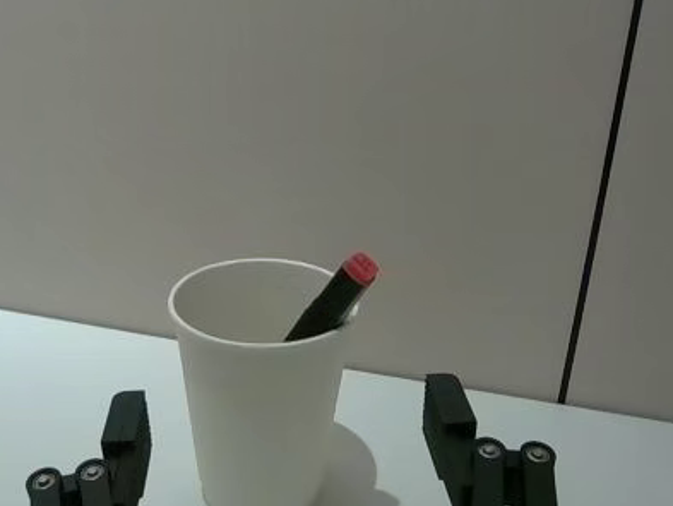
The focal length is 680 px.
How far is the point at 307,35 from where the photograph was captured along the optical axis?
371 millimetres

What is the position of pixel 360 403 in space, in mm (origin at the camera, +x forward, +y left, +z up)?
(416, -13, -90)

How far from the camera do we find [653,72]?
13.54 inches

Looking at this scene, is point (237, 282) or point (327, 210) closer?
point (237, 282)

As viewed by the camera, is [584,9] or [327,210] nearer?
[584,9]

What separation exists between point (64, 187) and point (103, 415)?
15.8 cm

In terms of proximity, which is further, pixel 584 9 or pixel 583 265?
pixel 583 265

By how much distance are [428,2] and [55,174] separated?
0.270m

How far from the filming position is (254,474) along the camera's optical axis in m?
0.302

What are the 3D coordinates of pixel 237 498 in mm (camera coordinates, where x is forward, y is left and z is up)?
(309, 45, -111)

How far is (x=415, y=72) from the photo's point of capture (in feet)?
1.204

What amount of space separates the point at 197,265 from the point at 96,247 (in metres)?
0.077

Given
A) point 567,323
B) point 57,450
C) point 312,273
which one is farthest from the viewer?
point 567,323

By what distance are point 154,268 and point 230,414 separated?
202 millimetres

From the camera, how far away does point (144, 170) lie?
1.407 ft

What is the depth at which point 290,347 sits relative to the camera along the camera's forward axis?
0.888ft

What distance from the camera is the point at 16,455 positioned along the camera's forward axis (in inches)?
14.35

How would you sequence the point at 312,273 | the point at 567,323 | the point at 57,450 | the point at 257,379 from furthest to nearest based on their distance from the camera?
the point at 567,323, the point at 57,450, the point at 312,273, the point at 257,379

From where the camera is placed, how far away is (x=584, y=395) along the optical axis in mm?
431

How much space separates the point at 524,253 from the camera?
1.308 feet

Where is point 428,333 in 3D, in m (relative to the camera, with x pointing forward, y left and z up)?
(0.434, -0.057, -0.050)

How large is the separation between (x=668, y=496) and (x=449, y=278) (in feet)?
0.505

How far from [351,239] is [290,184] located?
0.051 metres
